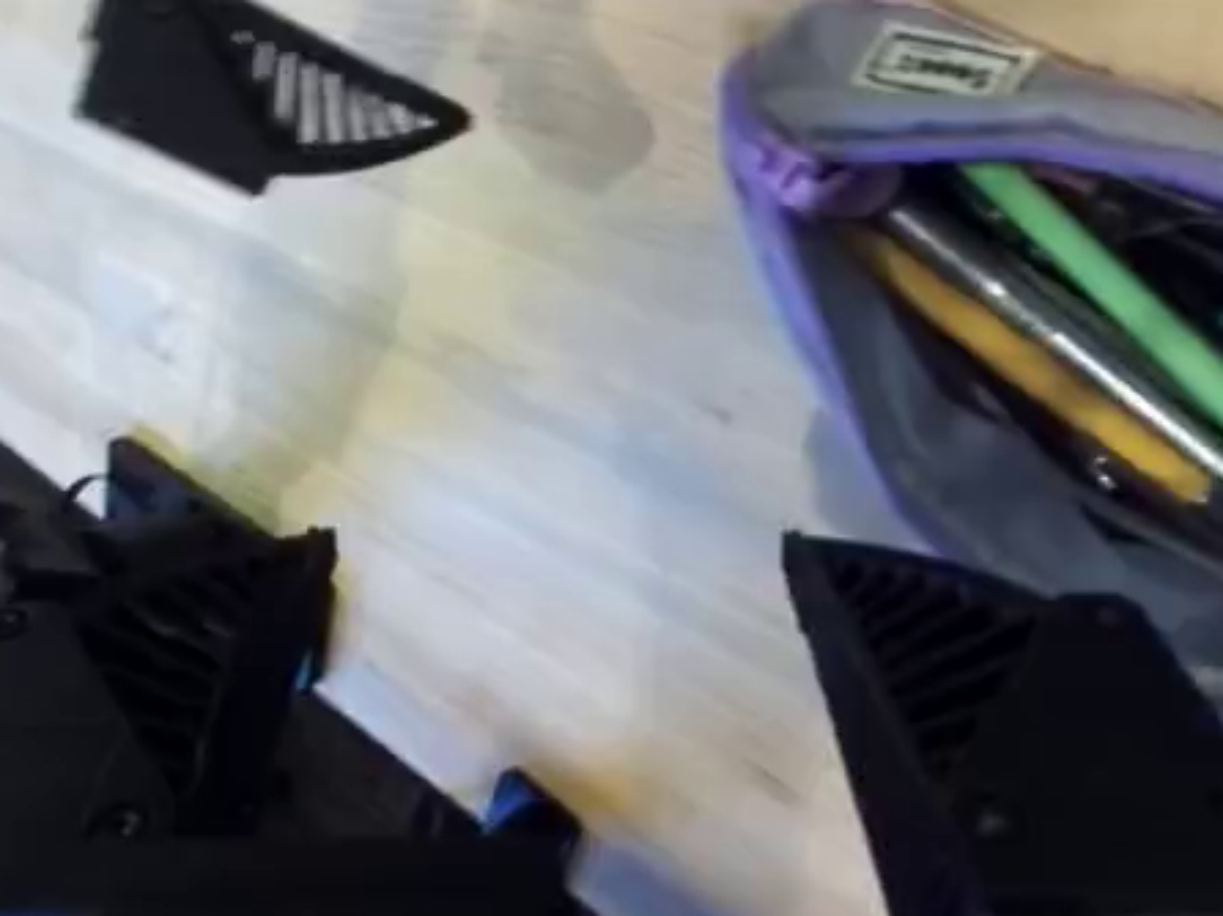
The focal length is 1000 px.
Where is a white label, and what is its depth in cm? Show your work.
Pixel: (917, 58)
Endpoints: (869, 53), (1026, 75)
Apparent size = sqrt((1026 - 869)^2 + (75 - 53)^2) = 159 px
True size: about 3.9 cm
Depth = focal length * true size / apparent size = 1000 * 3.9 / 159 = 24.5 cm
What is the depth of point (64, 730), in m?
0.119
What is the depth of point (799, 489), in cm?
35.3
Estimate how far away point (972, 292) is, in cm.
25.9
